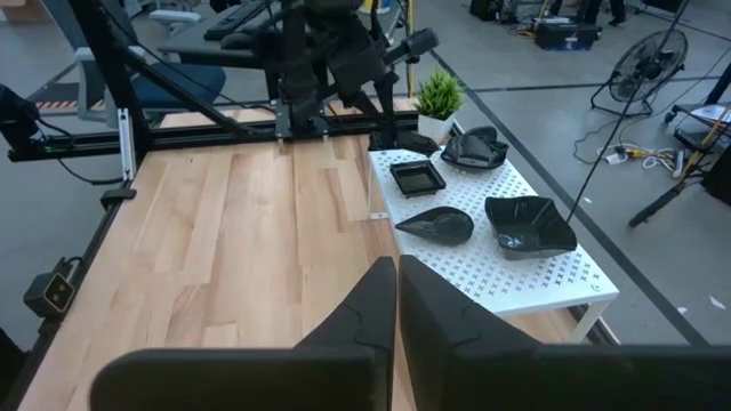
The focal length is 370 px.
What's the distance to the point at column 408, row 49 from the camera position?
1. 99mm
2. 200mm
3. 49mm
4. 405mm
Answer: 4.
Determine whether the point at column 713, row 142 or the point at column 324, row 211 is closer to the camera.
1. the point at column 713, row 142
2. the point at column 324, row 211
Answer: 2.
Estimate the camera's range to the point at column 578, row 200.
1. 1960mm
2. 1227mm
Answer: 1.
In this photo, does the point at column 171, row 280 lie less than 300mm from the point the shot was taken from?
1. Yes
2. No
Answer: 2.
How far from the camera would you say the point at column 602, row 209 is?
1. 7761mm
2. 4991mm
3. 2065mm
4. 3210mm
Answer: 3.
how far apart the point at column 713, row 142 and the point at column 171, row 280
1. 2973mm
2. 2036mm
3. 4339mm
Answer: 1.
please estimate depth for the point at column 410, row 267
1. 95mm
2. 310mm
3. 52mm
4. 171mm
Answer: 1.
